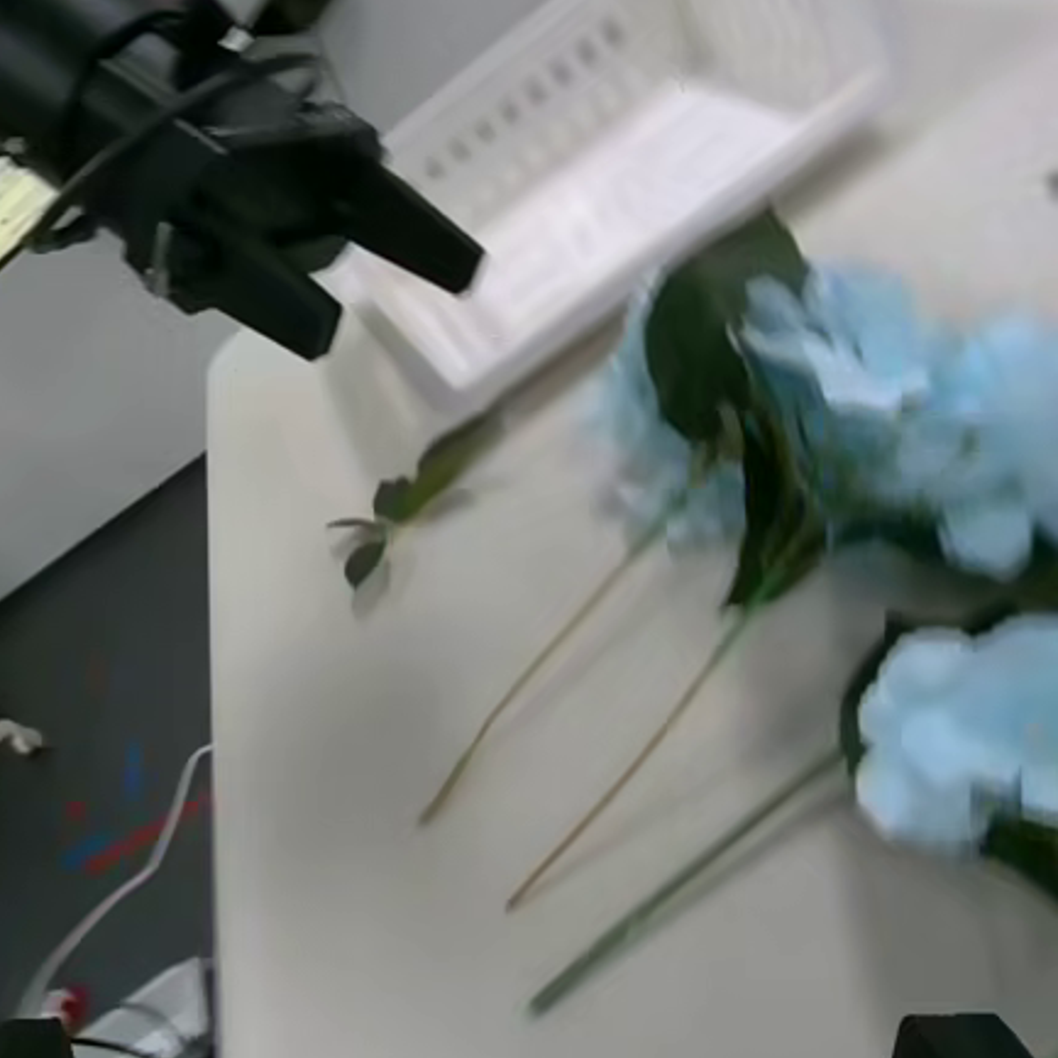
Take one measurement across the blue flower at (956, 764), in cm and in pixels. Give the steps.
Actual span: about 6.7 cm
Edges: (956, 631), (956, 851)
Span in the image = 851 - 631 = 220 px
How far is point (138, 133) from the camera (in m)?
0.318
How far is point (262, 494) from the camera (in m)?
0.759
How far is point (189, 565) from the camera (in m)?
2.359
